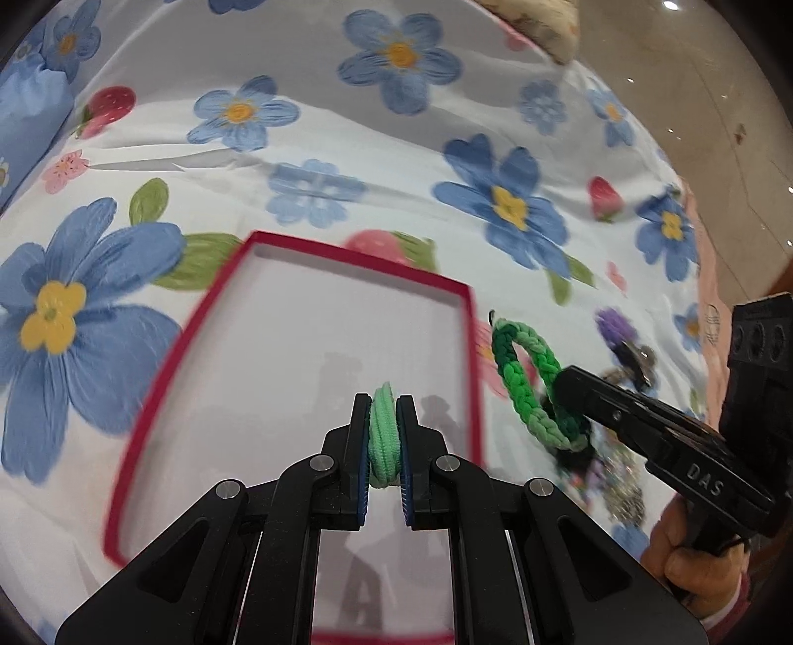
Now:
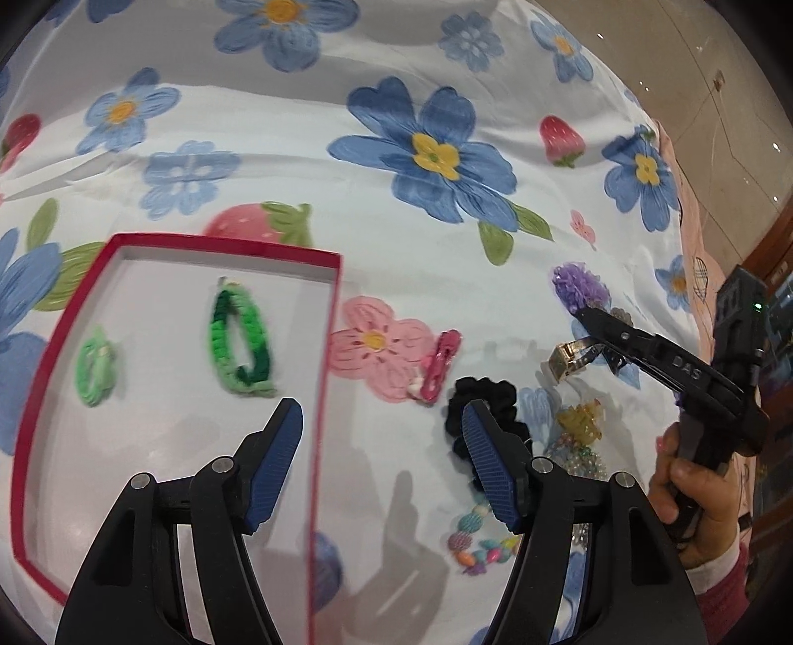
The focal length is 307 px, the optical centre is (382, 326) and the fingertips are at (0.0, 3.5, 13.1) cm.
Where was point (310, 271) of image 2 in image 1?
[440, 295]
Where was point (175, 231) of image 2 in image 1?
[320, 240]
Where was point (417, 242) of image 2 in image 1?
[507, 282]
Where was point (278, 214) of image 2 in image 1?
[408, 243]
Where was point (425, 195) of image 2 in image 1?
[506, 242]
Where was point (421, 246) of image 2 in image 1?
[510, 285]
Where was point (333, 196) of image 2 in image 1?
[444, 234]
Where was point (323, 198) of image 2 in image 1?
[439, 235]
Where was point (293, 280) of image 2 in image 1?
[424, 301]
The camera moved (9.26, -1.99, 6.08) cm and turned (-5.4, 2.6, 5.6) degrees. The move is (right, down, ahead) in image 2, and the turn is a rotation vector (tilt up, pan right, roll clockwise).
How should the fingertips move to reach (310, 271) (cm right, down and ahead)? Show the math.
Match in image 1: (440, 295)
Lens distortion: small
With the camera's turn undone = (440, 295) rotated by (5.4, -2.6, -5.6) degrees = (422, 261)
Shift in x = 422 − 310 = 112 px
Pixels from centre = 422 − 382 = 40 px
Depth = (focal length × move right − pixels from centre × move ahead) ÷ shift = (307 × 9.26 − 40 × 6.08) ÷ 112 = (2842.82 − 243.2) ÷ 112 = 2599.62 ÷ 112 = 23.2 cm
Right of the camera ≈ -5.6 cm
Down from the camera ≈ -4.3 cm
Offset = (right, down, depth) − fingertips = (-5.6, -4.3, 23.2) − (0.0, 3.5, 13.1) = (-5.6, -7.8, 10.1) cm
Between the fingers? no
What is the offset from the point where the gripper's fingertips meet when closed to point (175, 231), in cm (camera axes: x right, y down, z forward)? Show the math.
Match in image 1: (320, 240)
Lens distortion: too large to triangulate
Estimated depth ≈ 22.5 cm
Right of the camera ≈ -19.0 cm
Down from the camera ≈ -8.7 cm
Offset = (right, down, depth) − fingertips = (-19.0, -8.7, 22.5) − (0.0, 3.5, 13.1) = (-19.0, -12.2, 9.4) cm
Between the fingers? no
